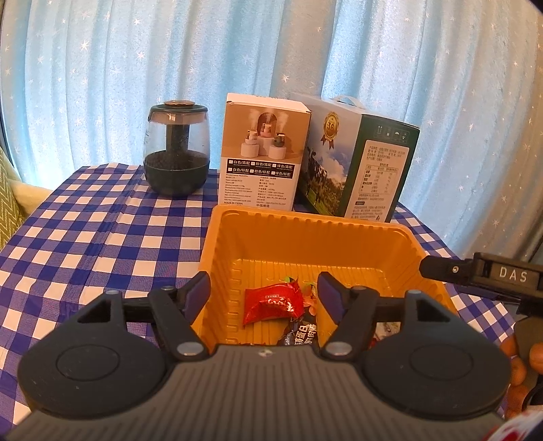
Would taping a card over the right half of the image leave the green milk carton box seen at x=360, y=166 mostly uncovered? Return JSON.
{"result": "no"}
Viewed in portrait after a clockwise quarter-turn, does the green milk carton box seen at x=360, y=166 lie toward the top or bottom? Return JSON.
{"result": "bottom"}
